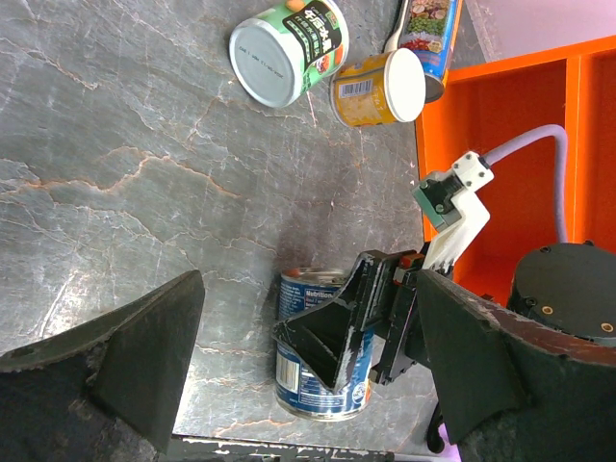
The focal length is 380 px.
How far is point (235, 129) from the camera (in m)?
0.299
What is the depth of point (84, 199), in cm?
22.2
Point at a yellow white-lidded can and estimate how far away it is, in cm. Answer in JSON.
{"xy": [379, 90], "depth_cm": 34.2}
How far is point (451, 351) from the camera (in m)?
0.109
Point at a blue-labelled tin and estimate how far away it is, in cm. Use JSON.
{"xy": [430, 31], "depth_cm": 42.8}
